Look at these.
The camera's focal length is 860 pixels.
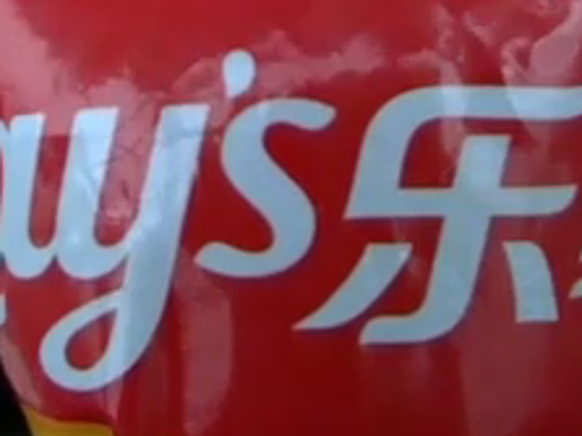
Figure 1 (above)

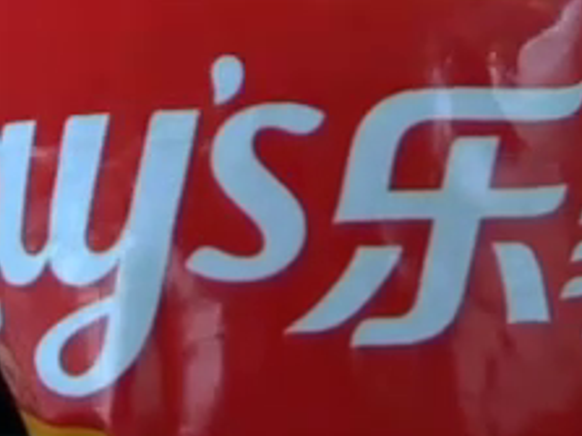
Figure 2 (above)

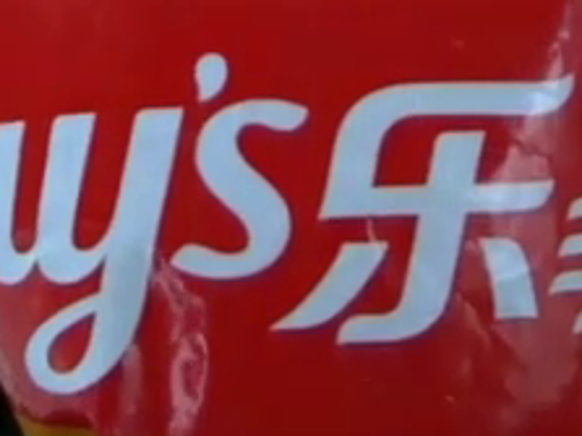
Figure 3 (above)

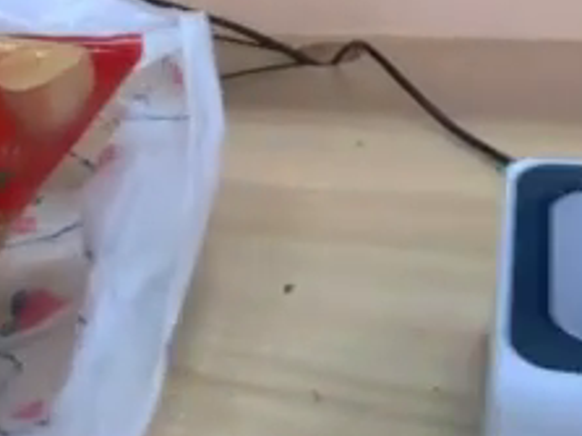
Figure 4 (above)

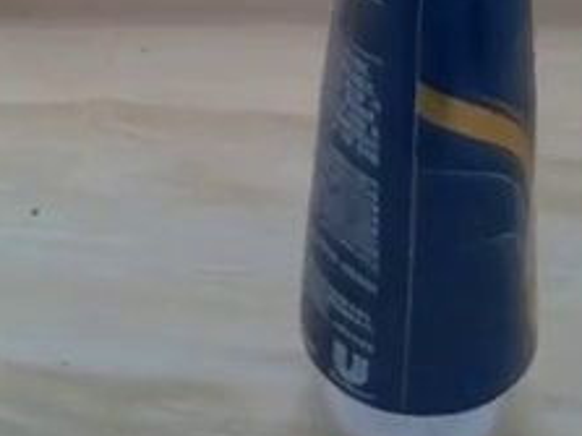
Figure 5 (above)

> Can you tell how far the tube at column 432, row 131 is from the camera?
13.8 centimeters
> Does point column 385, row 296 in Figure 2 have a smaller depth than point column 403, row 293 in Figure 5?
yes
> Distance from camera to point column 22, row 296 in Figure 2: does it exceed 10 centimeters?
no
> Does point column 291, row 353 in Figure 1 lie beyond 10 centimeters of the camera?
no
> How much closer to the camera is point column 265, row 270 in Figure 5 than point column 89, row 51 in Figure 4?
5.3 centimeters
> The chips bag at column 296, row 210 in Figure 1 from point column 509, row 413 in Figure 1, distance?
2.3 centimeters
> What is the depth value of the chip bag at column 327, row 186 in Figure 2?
5.8 centimeters
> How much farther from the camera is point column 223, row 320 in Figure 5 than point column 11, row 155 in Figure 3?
19.7 centimeters
